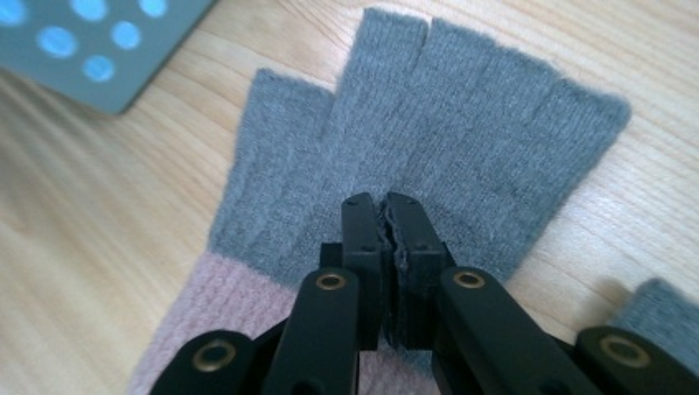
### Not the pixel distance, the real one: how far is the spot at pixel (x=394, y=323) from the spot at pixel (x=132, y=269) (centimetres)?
10.5

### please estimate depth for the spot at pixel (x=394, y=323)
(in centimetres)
8.2

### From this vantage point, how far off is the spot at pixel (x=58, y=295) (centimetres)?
13.5

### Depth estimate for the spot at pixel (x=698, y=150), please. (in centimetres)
11.4

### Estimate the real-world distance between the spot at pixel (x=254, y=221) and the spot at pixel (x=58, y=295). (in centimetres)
9.1

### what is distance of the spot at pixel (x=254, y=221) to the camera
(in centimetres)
11.0

